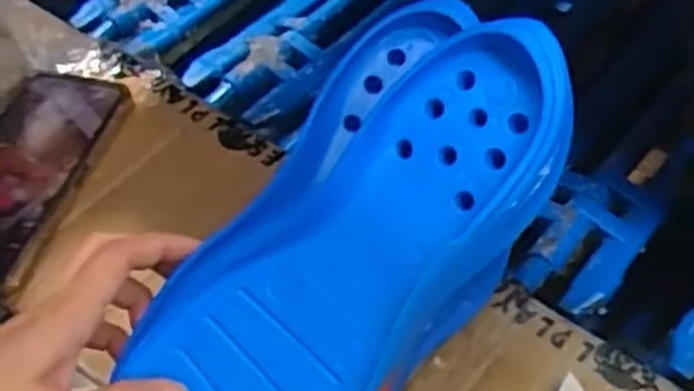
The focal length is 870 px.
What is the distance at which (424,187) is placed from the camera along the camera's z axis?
385 millimetres

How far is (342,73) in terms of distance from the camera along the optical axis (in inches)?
17.39

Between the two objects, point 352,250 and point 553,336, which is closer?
point 352,250

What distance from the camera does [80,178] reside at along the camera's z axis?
1.903ft

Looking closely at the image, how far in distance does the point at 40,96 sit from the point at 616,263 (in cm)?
40.4

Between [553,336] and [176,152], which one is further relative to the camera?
[176,152]

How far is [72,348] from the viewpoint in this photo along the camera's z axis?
0.385 meters

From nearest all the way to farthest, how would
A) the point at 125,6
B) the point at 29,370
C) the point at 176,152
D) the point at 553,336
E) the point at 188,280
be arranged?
1. the point at 29,370
2. the point at 188,280
3. the point at 553,336
4. the point at 176,152
5. the point at 125,6

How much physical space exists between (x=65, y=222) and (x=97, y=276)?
0.604 feet

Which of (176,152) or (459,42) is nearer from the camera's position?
(459,42)

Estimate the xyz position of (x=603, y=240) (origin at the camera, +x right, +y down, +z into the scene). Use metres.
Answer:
(0.167, 0.029, 0.553)

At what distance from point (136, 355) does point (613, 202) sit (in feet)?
1.047

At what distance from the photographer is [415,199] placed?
385mm

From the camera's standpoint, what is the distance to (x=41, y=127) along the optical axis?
0.610 m

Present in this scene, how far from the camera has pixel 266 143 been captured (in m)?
0.587

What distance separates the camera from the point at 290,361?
15.46 inches

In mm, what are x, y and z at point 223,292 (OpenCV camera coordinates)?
(-56, 44, 410)

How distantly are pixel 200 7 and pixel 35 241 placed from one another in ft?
1.010

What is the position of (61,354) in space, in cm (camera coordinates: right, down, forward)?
(-11.8, 6.7, 38.2)

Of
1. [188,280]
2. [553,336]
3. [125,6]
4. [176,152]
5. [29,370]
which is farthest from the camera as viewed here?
[125,6]

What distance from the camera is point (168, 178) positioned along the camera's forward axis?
58.7cm

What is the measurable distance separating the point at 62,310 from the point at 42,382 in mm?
32

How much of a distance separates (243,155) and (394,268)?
23.5 cm
